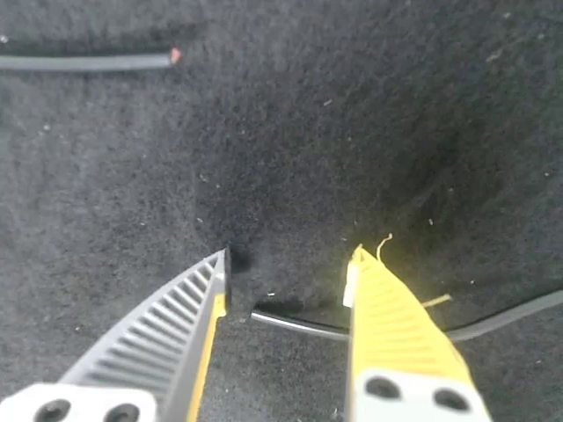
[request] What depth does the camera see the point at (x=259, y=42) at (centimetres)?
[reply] 9.8
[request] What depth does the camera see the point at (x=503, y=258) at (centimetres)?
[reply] 12.7
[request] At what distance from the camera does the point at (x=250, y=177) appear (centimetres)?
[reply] 11.2
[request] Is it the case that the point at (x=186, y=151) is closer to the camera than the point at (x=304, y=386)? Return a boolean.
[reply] True
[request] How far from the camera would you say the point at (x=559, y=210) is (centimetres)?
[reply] 11.9
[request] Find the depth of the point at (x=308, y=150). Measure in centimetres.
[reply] 11.1
